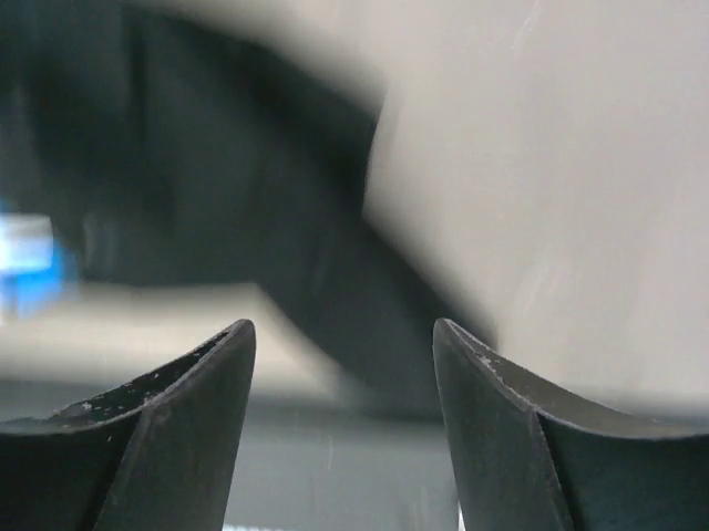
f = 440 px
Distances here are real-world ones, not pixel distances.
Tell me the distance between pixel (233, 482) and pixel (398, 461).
Approx. 13.3 cm
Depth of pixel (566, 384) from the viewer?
Approx. 30.9 cm
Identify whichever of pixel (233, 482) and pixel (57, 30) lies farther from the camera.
Pixel (233, 482)
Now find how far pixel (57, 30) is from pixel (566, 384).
Approx. 39.5 cm
